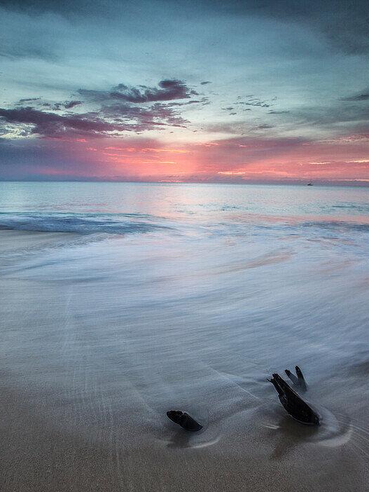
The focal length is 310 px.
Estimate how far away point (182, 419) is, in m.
2.451
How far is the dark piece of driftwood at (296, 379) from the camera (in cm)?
308.8
